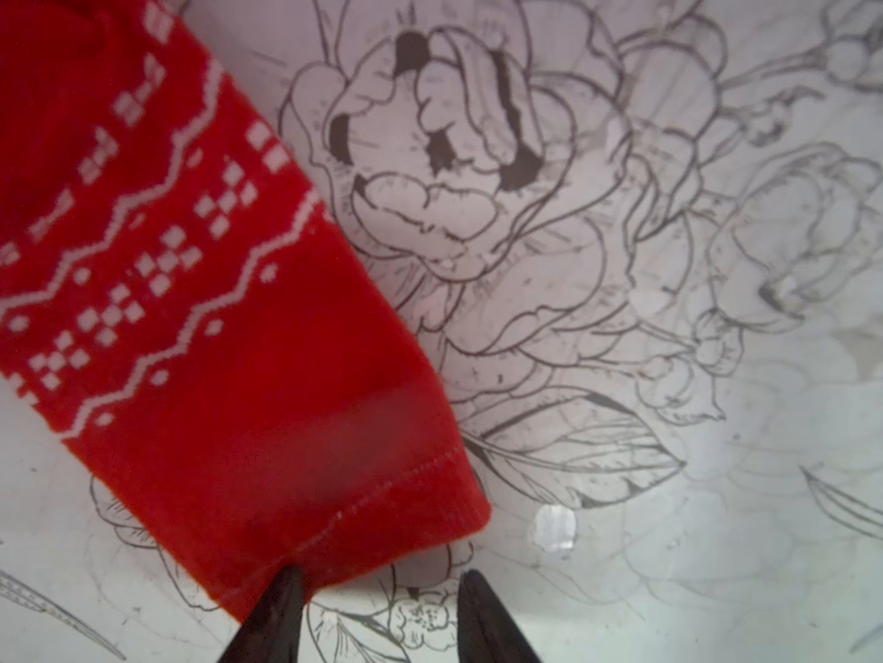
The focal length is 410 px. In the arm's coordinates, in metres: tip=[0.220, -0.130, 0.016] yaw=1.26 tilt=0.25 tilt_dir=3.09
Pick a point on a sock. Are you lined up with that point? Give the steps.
Sock: pixel (48, 151)
Going straight down, the gripper lands at: (383, 564)
Offset right in the picture ≈ -0.063 m
Offset up in the picture ≈ 0.089 m
Picture right, in the arm's axes = (cos(yaw), sin(yaw)) = (cos(1.26), sin(1.26)) = (0.306, 0.952)
Picture up, in the arm's axes = (-sin(yaw), cos(yaw)) = (-0.952, 0.306)
Move = offset right × picture right + offset up × picture up = -0.063 × (0.306, 0.952) + 0.089 × (-0.952, 0.306) = (-0.104, -0.033) m
Target = tip + move = (0.220, -0.130) + (-0.104, -0.033) = (0.116, -0.163) m
Length of the move = √((-0.104)² + (-0.033)²) = 0.109 m
Lined up (within 0.02 m)? 0.109 ≥ 0.02, so no
